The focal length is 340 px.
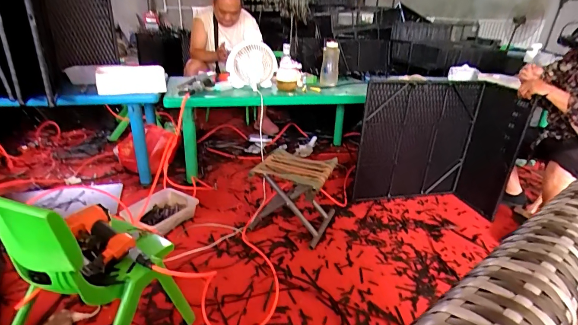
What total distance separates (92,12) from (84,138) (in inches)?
38.39

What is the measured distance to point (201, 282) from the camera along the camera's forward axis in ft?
3.659

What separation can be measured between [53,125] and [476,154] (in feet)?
8.873

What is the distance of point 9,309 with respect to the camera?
100.3 cm

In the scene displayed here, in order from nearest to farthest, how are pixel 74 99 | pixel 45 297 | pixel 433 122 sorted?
pixel 45 297 → pixel 74 99 → pixel 433 122

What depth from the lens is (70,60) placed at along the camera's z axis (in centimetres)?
182.8

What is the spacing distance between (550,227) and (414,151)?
56.52 inches

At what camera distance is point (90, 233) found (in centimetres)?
88.3

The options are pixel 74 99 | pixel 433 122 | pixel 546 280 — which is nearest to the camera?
pixel 546 280

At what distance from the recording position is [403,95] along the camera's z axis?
4.944 feet

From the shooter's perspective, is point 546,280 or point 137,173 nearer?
point 546,280

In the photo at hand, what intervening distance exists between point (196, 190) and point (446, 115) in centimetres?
127.8

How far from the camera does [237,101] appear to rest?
65.79 inches

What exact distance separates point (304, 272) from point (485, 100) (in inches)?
46.91

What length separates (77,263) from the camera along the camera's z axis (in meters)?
0.637

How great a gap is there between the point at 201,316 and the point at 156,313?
0.450 ft

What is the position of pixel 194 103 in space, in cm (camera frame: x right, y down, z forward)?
(-44.7, -27.8, 158.4)

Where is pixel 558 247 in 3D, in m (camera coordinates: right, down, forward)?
(0.210, 0.067, 0.262)

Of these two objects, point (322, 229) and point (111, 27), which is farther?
point (111, 27)

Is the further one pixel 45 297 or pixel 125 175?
pixel 125 175

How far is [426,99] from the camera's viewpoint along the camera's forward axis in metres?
1.563

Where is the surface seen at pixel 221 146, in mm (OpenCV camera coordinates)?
(-451, -105, 2242)

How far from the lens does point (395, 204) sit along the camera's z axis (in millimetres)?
1695
